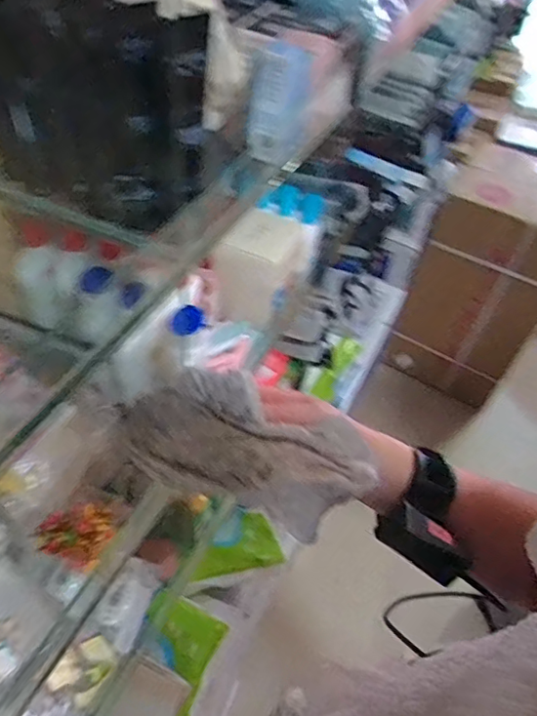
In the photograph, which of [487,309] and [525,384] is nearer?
[487,309]

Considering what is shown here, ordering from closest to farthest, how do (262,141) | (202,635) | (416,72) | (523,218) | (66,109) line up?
(66,109)
(262,141)
(202,635)
(416,72)
(523,218)

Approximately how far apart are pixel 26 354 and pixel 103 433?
0.098 metres

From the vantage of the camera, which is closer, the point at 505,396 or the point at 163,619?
the point at 163,619

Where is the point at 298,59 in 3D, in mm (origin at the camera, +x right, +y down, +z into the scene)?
(23, -234, 432)

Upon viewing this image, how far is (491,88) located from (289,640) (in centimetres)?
225.9

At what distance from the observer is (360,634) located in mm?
1255

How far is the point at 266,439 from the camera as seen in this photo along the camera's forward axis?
1.162ft

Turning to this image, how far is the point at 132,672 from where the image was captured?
2.408 feet

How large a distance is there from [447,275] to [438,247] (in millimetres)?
119

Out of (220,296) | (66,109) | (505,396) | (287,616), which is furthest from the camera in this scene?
(505,396)

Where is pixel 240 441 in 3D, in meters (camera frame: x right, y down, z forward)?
(-0.017, 0.052, 0.346)

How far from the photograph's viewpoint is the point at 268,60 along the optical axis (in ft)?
1.361

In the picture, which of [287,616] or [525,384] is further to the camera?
[525,384]

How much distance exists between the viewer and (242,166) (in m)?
0.482

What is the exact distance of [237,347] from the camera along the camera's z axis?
0.614m

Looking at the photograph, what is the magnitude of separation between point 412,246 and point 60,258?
114.4 centimetres

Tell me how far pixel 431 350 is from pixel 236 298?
1382 millimetres

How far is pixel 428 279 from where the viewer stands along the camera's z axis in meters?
1.638

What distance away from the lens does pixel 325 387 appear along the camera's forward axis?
0.983 meters

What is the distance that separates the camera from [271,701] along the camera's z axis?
4.018 feet

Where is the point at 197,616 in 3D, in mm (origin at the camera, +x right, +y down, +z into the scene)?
(-106, 389, 829)

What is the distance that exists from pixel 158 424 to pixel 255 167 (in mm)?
251
